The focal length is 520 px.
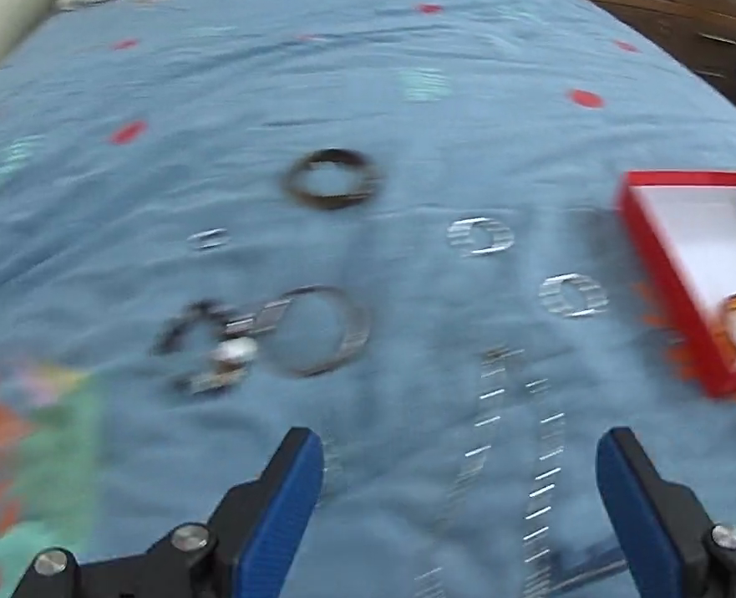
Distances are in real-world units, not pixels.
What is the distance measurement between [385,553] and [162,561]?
0.658ft

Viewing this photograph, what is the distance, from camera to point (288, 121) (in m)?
0.510

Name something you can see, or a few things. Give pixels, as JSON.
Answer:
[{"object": "silver chain necklace", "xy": [510, 490]}, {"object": "dark bangle", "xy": [332, 181]}, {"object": "thin hoop", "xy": [322, 331]}]

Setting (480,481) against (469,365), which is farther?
(469,365)

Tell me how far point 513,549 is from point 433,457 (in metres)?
0.069

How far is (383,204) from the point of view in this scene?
41.5 cm

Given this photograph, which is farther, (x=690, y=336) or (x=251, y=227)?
(x=251, y=227)

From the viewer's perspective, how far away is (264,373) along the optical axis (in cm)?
32.6

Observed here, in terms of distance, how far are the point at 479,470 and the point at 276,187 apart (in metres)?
0.289

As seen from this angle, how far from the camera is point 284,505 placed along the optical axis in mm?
93

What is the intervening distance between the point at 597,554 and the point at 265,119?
49.4cm

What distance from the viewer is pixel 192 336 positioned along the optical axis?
0.340 meters

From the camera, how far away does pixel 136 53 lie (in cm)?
71.6

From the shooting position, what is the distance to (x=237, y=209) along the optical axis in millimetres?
419

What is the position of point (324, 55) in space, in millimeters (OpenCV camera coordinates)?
(-69, -327, 641)

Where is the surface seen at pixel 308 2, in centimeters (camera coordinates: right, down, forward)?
(-13.1, -54.5, 83.8)

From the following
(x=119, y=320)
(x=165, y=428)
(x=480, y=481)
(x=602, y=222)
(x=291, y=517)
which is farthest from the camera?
(x=602, y=222)

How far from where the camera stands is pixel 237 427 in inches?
11.78
